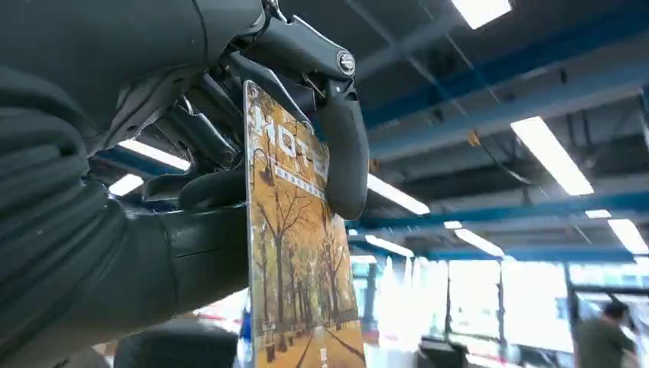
Q1. What's the z-distance of the spot at column 189, row 353 from the camera?
a) 57.3 centimeters b) 266.4 centimeters c) 123.6 centimeters
A1. a)

